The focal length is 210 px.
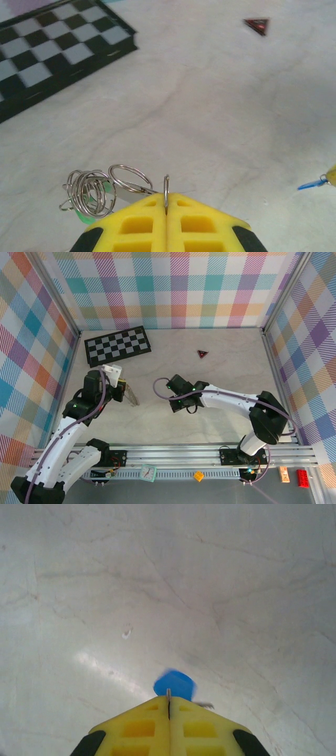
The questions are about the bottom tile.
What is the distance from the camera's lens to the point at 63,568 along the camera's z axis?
0.569ft

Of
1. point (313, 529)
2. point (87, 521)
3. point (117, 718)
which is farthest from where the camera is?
point (87, 521)

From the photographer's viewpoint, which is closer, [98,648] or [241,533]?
[241,533]

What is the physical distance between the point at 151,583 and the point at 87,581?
0.055 meters

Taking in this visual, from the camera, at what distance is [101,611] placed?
0.170m

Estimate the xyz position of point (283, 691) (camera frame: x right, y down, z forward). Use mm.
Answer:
(87, 45, 150)

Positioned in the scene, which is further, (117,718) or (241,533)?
(241,533)

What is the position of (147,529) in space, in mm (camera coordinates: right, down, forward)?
(-14, -79, 160)

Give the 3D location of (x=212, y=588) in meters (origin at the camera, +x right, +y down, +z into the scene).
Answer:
(0.035, -0.032, 0.155)

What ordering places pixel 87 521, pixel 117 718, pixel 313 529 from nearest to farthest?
pixel 117 718 < pixel 313 529 < pixel 87 521

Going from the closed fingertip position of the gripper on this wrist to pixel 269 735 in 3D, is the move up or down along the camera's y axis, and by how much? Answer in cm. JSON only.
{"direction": "down", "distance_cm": 4.4}

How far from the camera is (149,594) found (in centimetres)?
16.3

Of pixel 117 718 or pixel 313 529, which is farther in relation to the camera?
pixel 313 529

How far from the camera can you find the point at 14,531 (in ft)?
0.587

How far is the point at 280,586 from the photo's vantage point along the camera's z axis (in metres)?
0.147

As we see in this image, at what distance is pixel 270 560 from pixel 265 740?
134 mm

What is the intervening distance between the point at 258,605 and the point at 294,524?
0.061 metres

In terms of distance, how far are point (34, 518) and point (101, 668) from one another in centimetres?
14.1

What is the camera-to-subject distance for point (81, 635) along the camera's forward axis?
0.571 ft

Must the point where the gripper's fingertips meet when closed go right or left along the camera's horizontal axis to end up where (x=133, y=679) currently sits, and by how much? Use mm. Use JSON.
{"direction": "left", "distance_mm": 28}

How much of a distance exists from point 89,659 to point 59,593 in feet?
0.203

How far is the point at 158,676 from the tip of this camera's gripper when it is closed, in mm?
73

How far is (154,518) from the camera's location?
159mm

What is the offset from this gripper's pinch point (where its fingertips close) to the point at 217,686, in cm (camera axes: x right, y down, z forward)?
(3.8, 0.8, 6.5)

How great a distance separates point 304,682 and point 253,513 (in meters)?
0.127

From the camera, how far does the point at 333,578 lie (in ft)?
0.462

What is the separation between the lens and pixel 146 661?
0.545 feet
